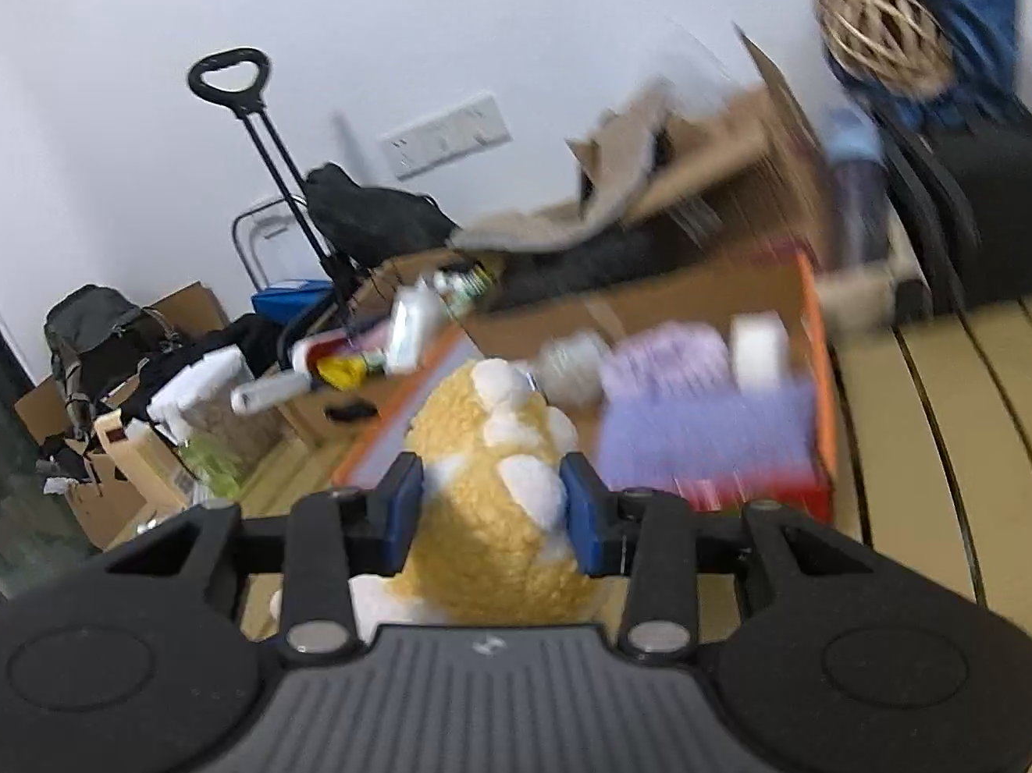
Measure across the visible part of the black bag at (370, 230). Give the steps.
Actual size ~ 13.3 cm
Edge pixels: (359, 263), (385, 188)
Size in pixels = sqrt((385 - 359)**2 + (263 - 188)**2) = 79 px
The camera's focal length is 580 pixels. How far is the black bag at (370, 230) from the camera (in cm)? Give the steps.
Distance = focal length * actual size / size in pixels = 580 * 13.3 / 79 = 97.6 cm
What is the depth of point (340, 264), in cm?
96.5
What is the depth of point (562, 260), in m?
0.556
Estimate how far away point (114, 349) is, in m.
1.396
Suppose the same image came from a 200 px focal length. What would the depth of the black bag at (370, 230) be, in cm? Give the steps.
Distance = focal length * actual size / size in pixels = 200 * 13.3 / 79 = 33.7 cm
